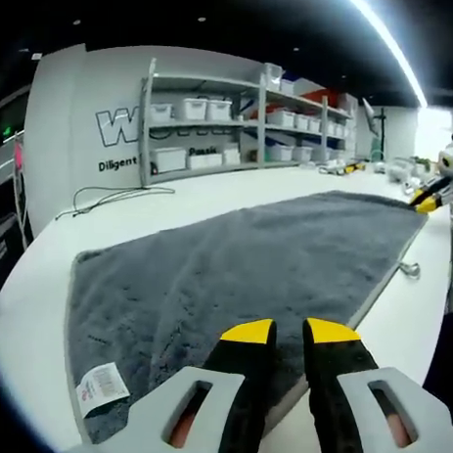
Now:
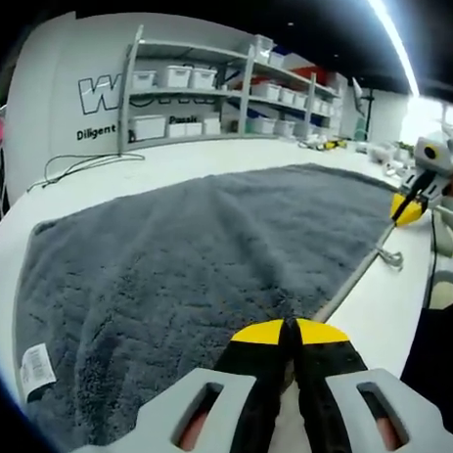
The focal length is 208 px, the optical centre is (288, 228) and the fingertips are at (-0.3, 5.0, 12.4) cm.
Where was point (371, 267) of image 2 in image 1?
[393, 279]
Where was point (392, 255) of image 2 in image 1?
[410, 266]
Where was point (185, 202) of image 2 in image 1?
[225, 233]
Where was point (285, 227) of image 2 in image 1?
[317, 251]
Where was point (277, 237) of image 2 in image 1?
[311, 259]
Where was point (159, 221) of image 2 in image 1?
[204, 251]
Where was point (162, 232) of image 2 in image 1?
[209, 260]
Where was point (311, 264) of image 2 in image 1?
[342, 279]
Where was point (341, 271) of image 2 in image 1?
[368, 283]
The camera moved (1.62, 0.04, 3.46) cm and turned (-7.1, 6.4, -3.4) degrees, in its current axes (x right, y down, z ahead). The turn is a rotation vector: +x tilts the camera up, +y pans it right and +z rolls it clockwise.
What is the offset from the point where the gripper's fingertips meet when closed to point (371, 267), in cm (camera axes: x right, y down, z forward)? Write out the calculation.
In image 1: (393, 279)
Lens distortion: too large to triangulate
Depth ≈ 19.2 cm
Right of the camera ≈ 8.2 cm
Down from the camera ≈ 3.9 cm
From the fingertips = (right, down, depth) - fingertips = (8.2, 3.9, 19.2) - (-0.3, 5.0, 12.4) = (8.5, -1.1, 6.8) cm
Between the fingers? no
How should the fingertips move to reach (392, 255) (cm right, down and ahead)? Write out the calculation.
In image 1: (410, 266)
Lens distortion: too large to triangulate
Depth ≈ 20.9 cm
Right of the camera ≈ 11.5 cm
Down from the camera ≈ 3.0 cm
From the fingertips = (right, down, depth) - fingertips = (11.5, 3.0, 20.9) - (-0.3, 5.0, 12.4) = (11.8, -2.0, 8.5) cm
Between the fingers? no
